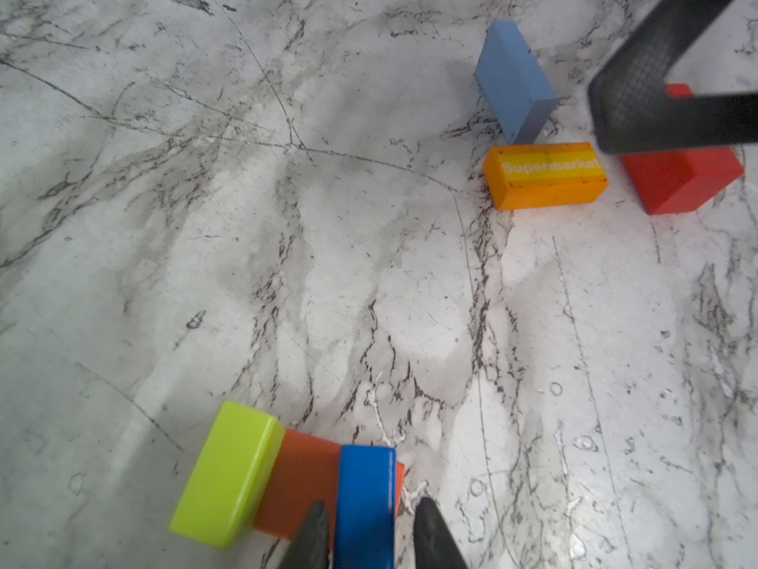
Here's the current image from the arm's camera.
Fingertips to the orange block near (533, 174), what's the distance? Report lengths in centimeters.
16.7 centimeters
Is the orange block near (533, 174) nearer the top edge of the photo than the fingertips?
yes
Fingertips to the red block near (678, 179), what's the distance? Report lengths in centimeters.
21.2 centimeters
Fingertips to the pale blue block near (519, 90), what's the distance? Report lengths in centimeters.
20.5 centimeters
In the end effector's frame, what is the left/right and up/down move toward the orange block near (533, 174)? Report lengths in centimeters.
right by 8.5 centimeters / up by 6.3 centimeters
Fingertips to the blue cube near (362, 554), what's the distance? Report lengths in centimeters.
0.8 centimeters
